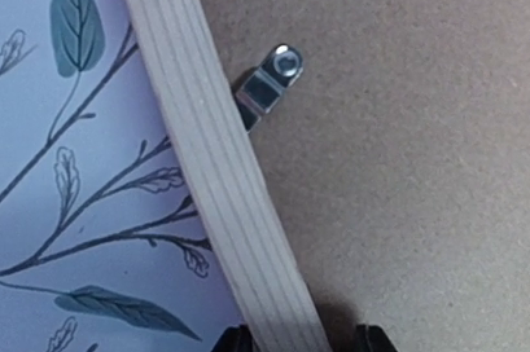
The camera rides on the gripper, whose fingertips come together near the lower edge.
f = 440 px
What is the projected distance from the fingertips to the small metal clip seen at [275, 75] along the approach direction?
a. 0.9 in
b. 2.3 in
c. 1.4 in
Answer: c. 1.4 in
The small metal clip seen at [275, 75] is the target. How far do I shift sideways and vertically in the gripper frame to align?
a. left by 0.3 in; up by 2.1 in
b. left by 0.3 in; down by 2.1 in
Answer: a. left by 0.3 in; up by 2.1 in
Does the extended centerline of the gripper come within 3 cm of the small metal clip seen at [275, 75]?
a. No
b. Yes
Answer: a. No
